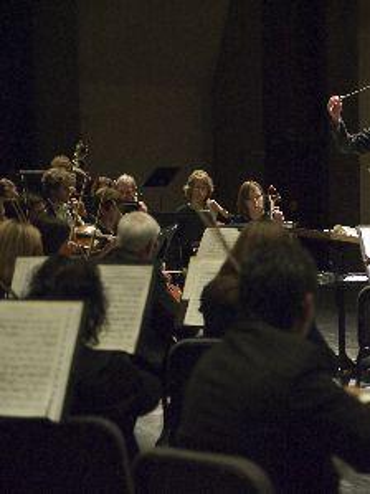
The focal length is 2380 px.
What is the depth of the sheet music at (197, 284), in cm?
974.2
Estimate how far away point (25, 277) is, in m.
8.797
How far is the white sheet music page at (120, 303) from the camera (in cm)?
800.8
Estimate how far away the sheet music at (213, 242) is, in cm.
1036.7
